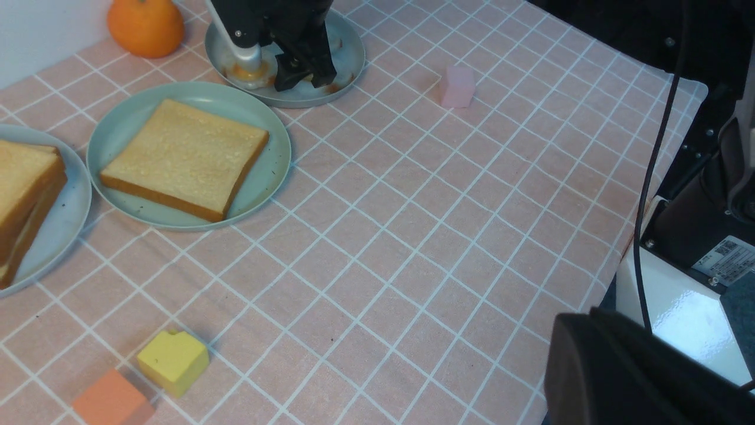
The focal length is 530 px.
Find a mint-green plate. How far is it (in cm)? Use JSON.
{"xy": [219, 99], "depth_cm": 61.4}
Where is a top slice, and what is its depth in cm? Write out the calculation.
Position in the image: (181, 166)
Endpoints: (132, 140), (244, 178)
Size in pixels = sqrt((244 - 132)^2 + (178 - 140)^2) = 118 px
True size ≈ 11.5 cm
Distance from the camera = focal length * true size / size in pixels = 530 * 11.5 / 118 = 51.7 cm
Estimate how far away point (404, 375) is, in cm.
48.2
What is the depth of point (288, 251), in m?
0.537
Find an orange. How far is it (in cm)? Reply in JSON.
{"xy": [145, 21], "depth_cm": 60.6}
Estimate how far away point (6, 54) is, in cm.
55.4
